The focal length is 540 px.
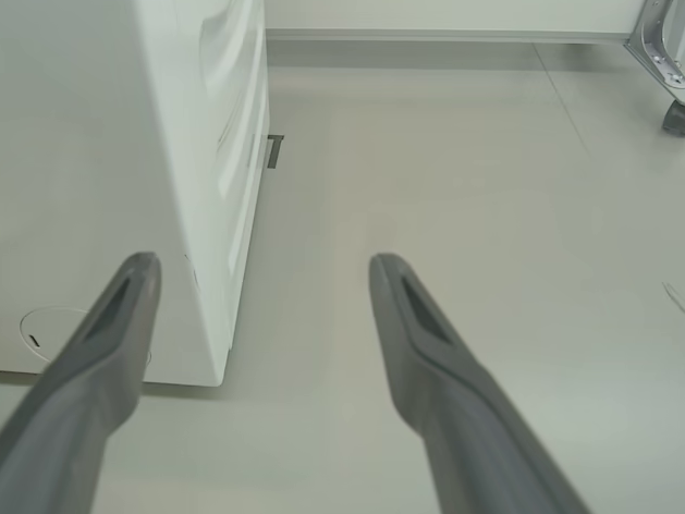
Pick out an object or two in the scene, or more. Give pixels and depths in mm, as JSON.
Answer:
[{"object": "washing machine", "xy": [69, 102], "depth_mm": 219}]

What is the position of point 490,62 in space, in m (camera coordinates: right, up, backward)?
(0.211, 0.286, -0.847)

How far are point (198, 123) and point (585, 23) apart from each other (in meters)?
0.654

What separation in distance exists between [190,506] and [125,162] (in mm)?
236

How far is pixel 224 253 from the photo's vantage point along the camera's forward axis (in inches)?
15.52

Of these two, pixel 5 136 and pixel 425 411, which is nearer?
pixel 425 411

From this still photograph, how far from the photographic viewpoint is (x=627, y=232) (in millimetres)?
590

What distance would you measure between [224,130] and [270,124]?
0.335 m

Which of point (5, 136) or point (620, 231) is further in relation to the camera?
point (620, 231)

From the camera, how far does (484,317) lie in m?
0.492

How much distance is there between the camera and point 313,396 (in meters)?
0.420

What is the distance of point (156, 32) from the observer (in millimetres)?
215

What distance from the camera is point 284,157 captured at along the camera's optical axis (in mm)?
657

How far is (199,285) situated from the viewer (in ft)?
1.036

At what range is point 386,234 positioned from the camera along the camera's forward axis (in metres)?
0.566

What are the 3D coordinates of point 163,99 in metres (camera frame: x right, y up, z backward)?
(-0.080, 0.071, -0.232)

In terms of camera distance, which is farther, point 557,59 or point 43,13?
point 557,59

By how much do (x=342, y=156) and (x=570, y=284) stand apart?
28.5cm
